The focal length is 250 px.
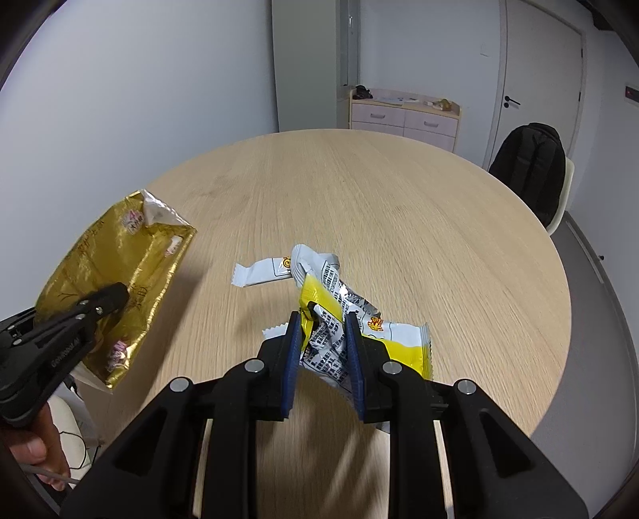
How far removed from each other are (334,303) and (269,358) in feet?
0.164

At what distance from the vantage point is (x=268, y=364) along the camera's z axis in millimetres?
81

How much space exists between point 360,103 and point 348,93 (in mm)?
132

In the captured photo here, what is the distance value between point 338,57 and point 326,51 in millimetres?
73

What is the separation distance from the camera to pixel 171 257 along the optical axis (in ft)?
0.572

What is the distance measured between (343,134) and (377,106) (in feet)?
3.729

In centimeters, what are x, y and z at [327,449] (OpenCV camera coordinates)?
(0.1, 12.1, 12.3)

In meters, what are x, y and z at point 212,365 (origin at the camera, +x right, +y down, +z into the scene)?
(-0.089, 0.083, 0.167)

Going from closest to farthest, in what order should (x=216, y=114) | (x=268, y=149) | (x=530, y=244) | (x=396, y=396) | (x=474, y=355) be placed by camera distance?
(x=396, y=396) → (x=474, y=355) → (x=530, y=244) → (x=268, y=149) → (x=216, y=114)

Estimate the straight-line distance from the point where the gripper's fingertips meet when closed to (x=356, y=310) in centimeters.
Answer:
1.9

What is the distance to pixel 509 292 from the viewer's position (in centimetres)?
20.7

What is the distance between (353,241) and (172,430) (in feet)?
0.817

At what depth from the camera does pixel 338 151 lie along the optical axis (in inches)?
19.89

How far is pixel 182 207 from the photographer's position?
1.167 feet

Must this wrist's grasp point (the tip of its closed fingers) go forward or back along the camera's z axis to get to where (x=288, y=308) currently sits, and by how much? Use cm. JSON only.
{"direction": "forward", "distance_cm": 8.0}

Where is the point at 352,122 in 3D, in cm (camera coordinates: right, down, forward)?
(19.1, -98.8, 157.4)

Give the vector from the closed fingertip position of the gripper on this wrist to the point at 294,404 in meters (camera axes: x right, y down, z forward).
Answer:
(-0.022, 0.063, 0.019)

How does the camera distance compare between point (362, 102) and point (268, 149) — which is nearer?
point (268, 149)

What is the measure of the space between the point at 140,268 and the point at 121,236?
32 millimetres

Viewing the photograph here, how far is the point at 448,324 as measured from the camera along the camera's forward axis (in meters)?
0.189

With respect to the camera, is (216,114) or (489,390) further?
(216,114)

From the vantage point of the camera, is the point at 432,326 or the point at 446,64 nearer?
the point at 432,326

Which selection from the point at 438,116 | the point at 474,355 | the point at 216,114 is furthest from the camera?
the point at 438,116

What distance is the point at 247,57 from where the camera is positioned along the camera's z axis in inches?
36.87

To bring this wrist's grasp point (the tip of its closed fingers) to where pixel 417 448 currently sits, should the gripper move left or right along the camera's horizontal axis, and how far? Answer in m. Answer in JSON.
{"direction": "right", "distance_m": 0.021}

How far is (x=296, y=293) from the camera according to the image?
221 millimetres

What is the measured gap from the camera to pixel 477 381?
14.7 centimetres
